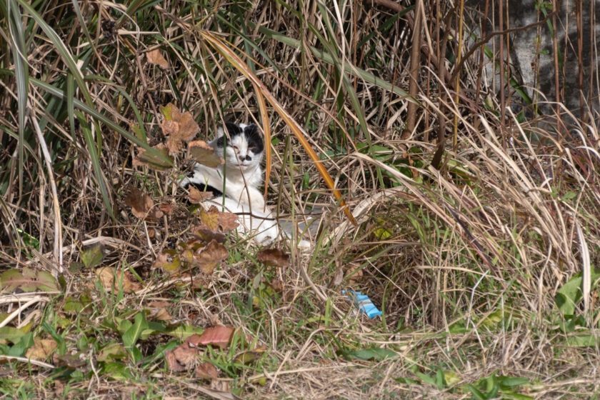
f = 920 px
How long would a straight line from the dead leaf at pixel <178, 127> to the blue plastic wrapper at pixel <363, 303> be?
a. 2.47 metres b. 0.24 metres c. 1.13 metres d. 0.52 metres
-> d. 0.52 metres
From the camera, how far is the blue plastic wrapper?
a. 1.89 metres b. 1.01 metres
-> a. 1.89 metres
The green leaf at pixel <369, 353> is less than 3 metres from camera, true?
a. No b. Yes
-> b. Yes
